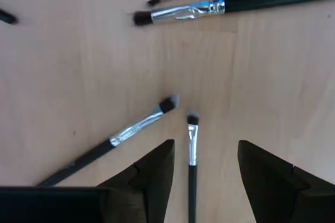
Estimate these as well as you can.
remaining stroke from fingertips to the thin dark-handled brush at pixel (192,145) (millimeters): 27
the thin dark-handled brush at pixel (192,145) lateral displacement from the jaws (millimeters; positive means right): -7
